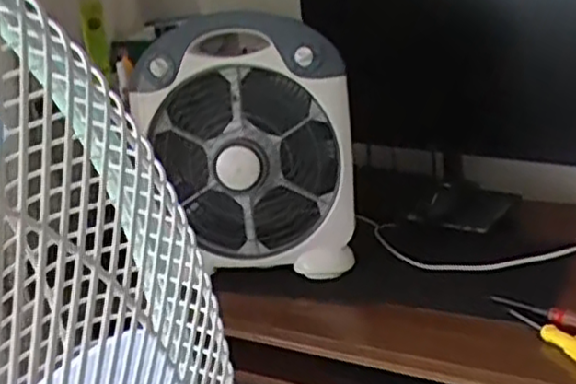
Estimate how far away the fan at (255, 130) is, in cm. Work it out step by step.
Edges: (241, 11), (241, 268)
True size ≈ 36.6 cm
Apparent size = 268 − 11 = 257 px
Focal length ≈ 710 px
Depth = focal length × true size ÷ apparent size = 710 × 36.6 ÷ 257 = 101.1 cm
